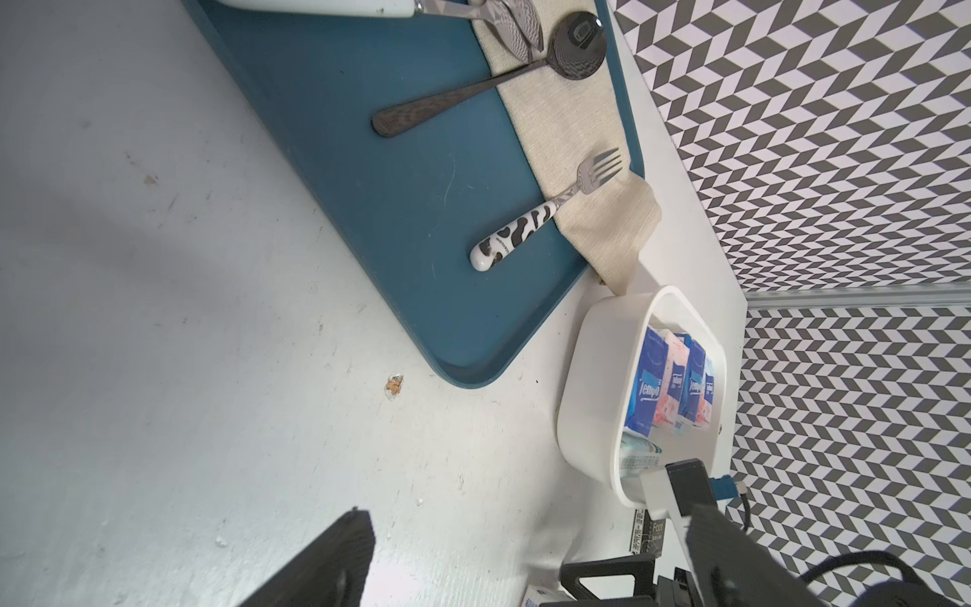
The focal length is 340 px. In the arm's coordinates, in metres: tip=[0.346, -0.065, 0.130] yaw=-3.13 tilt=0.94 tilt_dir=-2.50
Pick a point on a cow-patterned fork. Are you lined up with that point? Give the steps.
Cow-patterned fork: at (598, 169)
Spot straight below the gripper: (344, 432)
Offset right in the picture ≈ 0.200 m
Offset up in the picture ≈ 0.179 m
Picture right, in the arm's axes = (cos(yaw), sin(yaw)) = (cos(-3.13), sin(-3.13)) = (-1.000, -0.012)
Picture up, in the arm's axes = (-sin(yaw), cos(yaw)) = (0.012, -1.000)
Move = offset right · picture right + offset up · picture up = 0.200 · (-1.000, -0.012) + 0.179 · (0.012, -1.000) = (-0.198, -0.181) m
New position = tip + move = (0.346, -0.065) + (-0.198, -0.181) = (0.148, -0.246) m
Distance to move = √((-0.198)² + (-0.181)²) = 0.268 m
Lined up (within 0.02 m)? 0.268 ≥ 0.02, so no
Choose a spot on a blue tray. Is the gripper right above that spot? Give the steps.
Blue tray: at (412, 194)
Spot straight below the gripper: (344, 432)
Offset right in the picture ≈ 0.032 m
Offset up in the picture ≈ 0.119 m
Picture right, in the arm's axes = (cos(yaw), sin(yaw)) = (cos(-3.13), sin(-3.13)) = (-1.000, -0.012)
Picture up, in the arm's axes = (-sin(yaw), cos(yaw)) = (0.012, -1.000)
Move = offset right · picture right + offset up · picture up = 0.032 · (-1.000, -0.012) + 0.119 · (0.012, -1.000) = (-0.031, -0.119) m
New position = tip + move = (0.346, -0.065) + (-0.031, -0.119) = (0.315, -0.184) m
Distance to move = √((-0.031)² + (-0.119)²) = 0.123 m
Lined up (within 0.02 m)? 0.123 ≥ 0.02, so no
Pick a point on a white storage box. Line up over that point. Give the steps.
White storage box: at (594, 401)
Spot straight below the gripper: (344, 432)
Offset right in the picture ≈ 0.172 m
Offset up in the picture ≈ -0.005 m (measured parallel to the ground, though from here the point appears above the landing spot)
Picture right, in the arm's axes = (cos(yaw), sin(yaw)) = (cos(-3.13), sin(-3.13)) = (-1.000, -0.012)
Picture up, in the arm's axes = (-sin(yaw), cos(yaw)) = (0.012, -1.000)
Move = offset right · picture right + offset up · picture up = 0.172 · (-1.000, -0.012) + (-0.005) · (0.012, -1.000) = (-0.172, 0.003) m
New position = tip + move = (0.346, -0.065) + (-0.172, 0.003) = (0.174, -0.062) m
Distance to move = √((-0.172)² + 0.003²) = 0.172 m
Lined up already (within 0.02 m)? 0.172 ≥ 0.02, so no
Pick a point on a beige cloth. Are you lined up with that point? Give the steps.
Beige cloth: at (564, 115)
Spot straight below the gripper: (344, 432)
Offset right in the picture ≈ 0.156 m
Offset up in the picture ≈ 0.207 m
Picture right, in the arm's axes = (cos(yaw), sin(yaw)) = (cos(-3.13), sin(-3.13)) = (-1.000, -0.012)
Picture up, in the arm's axes = (-sin(yaw), cos(yaw)) = (0.012, -1.000)
Move = offset right · picture right + offset up · picture up = 0.156 · (-1.000, -0.012) + 0.207 · (0.012, -1.000) = (-0.154, -0.209) m
New position = tip + move = (0.346, -0.065) + (-0.154, -0.209) = (0.192, -0.274) m
Distance to move = √((-0.154)² + (-0.209)²) = 0.260 m
Lined up (within 0.02 m)? 0.260 ≥ 0.02, so no
